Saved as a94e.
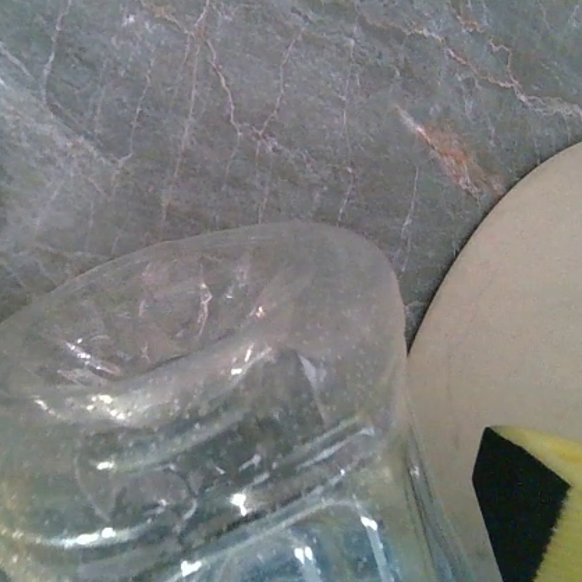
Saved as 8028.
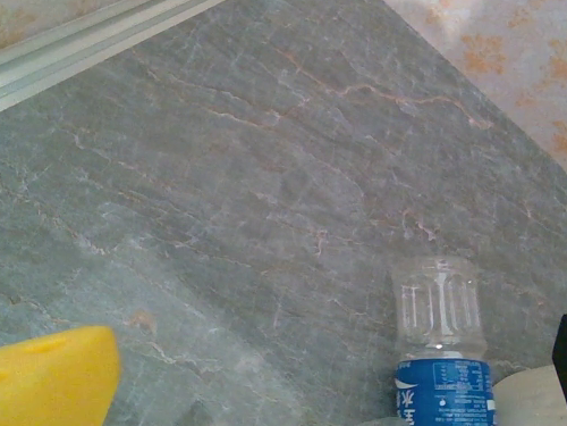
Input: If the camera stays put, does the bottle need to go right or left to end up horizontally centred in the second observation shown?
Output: left
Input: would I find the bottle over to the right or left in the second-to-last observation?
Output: left
